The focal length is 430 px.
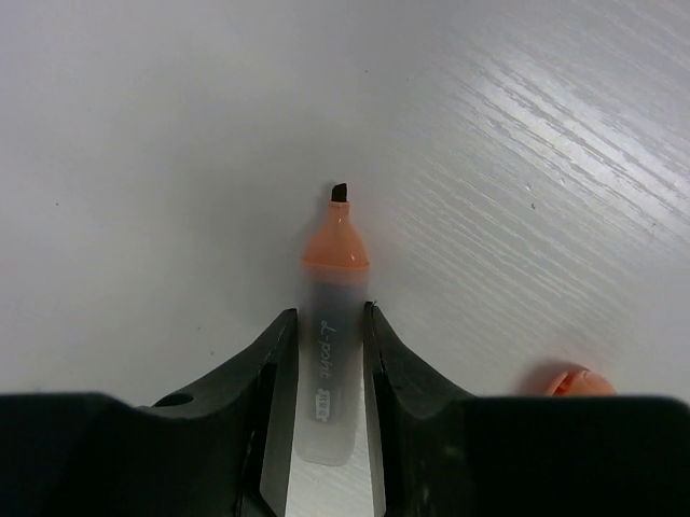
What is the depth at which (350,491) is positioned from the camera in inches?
6.61

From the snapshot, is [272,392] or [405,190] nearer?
[272,392]

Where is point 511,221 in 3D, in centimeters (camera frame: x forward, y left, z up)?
(13.6, -5.3, 1.3)

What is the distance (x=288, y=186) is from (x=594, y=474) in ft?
0.404

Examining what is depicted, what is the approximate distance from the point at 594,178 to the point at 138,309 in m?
0.162

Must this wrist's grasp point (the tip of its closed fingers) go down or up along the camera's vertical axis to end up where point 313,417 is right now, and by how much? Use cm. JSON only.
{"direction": "down", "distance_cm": 3.9}

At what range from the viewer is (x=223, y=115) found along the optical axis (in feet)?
0.450

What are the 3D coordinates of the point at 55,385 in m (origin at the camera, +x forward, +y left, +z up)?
(0.171, 0.118, -0.050)

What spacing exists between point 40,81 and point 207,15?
0.062 m

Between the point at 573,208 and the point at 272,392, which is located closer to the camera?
the point at 272,392

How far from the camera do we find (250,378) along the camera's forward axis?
0.278ft

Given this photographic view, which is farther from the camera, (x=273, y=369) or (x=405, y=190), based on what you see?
(x=405, y=190)

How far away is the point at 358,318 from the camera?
0.148 meters

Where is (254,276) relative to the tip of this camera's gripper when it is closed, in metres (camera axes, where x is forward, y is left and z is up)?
(0.001, 0.027, 0.014)

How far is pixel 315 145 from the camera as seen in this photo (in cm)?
13.7

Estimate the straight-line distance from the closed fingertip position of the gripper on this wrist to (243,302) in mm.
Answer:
33

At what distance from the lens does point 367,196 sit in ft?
0.455

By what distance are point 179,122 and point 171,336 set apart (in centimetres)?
7.7

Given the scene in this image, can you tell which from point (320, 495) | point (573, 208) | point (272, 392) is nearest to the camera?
point (272, 392)

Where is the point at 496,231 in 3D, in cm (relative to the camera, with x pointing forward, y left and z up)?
(13.7, -4.8, 1.0)

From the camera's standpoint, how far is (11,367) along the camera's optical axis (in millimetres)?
171

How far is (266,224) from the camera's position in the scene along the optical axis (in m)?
0.145

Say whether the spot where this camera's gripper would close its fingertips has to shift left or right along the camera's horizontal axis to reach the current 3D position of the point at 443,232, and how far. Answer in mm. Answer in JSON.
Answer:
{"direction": "right", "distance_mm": 37}

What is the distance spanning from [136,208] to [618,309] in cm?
16.7

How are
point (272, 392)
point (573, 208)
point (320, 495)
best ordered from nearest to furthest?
point (272, 392)
point (573, 208)
point (320, 495)

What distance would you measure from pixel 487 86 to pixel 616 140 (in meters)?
0.042

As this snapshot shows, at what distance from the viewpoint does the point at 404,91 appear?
130 mm
